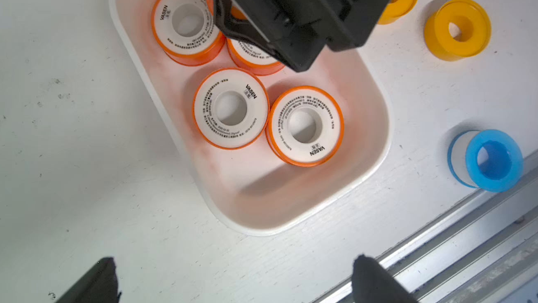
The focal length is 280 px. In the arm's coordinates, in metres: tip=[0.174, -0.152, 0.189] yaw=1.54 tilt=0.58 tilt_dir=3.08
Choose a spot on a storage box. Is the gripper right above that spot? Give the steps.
Storage box: pixel (259, 187)
Spot straight below the gripper: (241, 191)
Gap right in the picture ≈ 0.017 m
Gap up in the picture ≈ 0.004 m
Picture right, in the arm's axes = (cos(yaw), sin(yaw)) = (cos(1.54), sin(1.54)) = (0.031, 1.000)
Picture up, in the arm's axes = (-sin(yaw), cos(yaw)) = (-1.000, 0.031)
Move = gap right · picture right + gap up · picture up = 0.017 · (0.031, 1.000) + 0.004 · (-1.000, 0.031) = (-0.003, 0.017) m
New position = tip + move = (0.174, -0.152) + (-0.003, 0.017) = (0.171, -0.135) m
Distance to move = √((-0.003)² + 0.017²) = 0.017 m
Lined up (within 0.02 m)? 0.017 < 0.02, so yes
